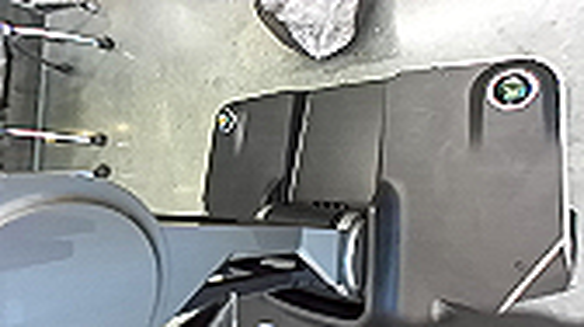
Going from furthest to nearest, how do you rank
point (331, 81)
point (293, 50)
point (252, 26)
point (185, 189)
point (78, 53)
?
point (78, 53) → point (185, 189) → point (252, 26) → point (293, 50) → point (331, 81)

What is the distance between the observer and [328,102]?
0.65 m

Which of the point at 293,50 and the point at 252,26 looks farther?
the point at 252,26

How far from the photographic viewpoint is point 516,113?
1.373ft

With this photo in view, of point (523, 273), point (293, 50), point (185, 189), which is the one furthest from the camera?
point (185, 189)

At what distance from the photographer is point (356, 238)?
0.43 meters

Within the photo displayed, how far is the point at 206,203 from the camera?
0.73m

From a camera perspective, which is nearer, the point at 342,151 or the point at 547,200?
the point at 547,200

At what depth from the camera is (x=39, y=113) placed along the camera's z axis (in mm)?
2205

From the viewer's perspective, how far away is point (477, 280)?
0.41m

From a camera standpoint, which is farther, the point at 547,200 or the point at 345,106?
the point at 345,106

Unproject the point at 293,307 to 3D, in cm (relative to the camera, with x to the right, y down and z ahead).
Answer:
(0.4, 23.7, 51.3)

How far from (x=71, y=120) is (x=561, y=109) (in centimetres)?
225.8

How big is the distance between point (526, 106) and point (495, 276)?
8.89 inches

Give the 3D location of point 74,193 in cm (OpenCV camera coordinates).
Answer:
(-12.9, 1.8, 18.6)

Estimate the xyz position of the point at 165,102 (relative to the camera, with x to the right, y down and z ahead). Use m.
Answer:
(-0.544, -0.261, 1.350)

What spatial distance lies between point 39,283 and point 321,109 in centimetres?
55.2

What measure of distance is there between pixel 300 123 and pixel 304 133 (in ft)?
0.07

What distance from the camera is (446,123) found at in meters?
0.47

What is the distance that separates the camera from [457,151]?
45.1cm

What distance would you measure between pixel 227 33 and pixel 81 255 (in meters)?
1.10

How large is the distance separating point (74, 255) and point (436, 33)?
2.686 ft

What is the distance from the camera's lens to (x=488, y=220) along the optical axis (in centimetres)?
41.7
